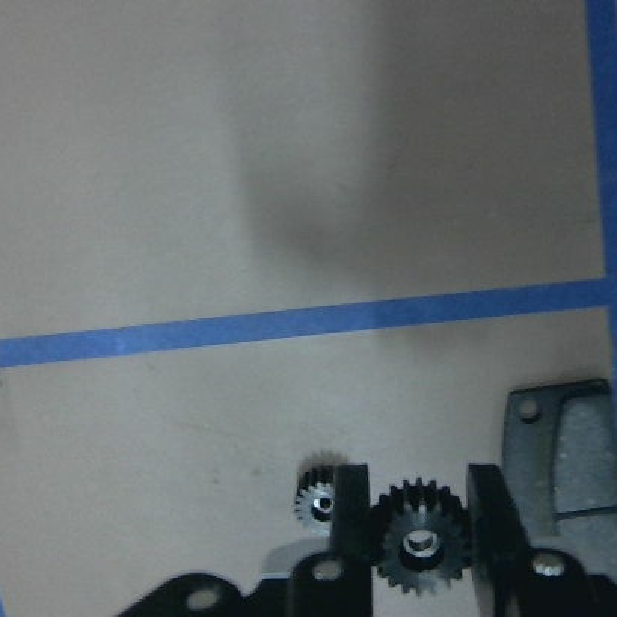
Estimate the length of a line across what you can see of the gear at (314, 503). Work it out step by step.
Physical span: about 2.2 cm
Edge pixels: (314, 468), (314, 531)
Span in pixels = 531 - 468 = 63 px
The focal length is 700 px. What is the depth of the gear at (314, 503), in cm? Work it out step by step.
Depth = focal length * physical span / span in pixels = 700 * 2.2 / 63 = 24.4 cm
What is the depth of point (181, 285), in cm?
23.4
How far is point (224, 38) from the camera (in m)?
0.22
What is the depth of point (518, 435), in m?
0.24
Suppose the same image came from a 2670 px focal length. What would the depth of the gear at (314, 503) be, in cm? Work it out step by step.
Depth = focal length * physical span / span in pixels = 2670 * 2.2 / 63 = 93.2 cm
